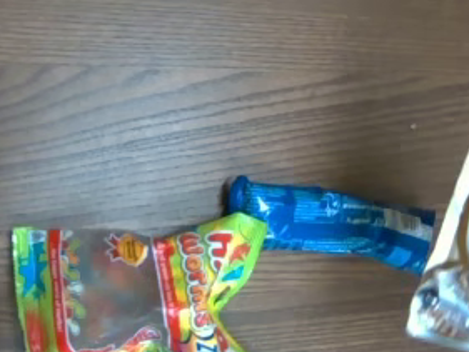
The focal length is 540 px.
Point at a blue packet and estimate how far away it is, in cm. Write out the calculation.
Pixel: (322, 221)
Edge pixels: (324, 251), (334, 192)
Span in the image = √((334 - 324)² + (251 - 192)²) = 60 px
Physical span ≈ 4.7 cm
Depth = focal length × physical span / span in the image = 540 × 4.7 / 60 = 42.3 cm
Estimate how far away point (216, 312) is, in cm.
39.2
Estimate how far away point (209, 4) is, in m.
0.463
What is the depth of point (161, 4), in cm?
45.0
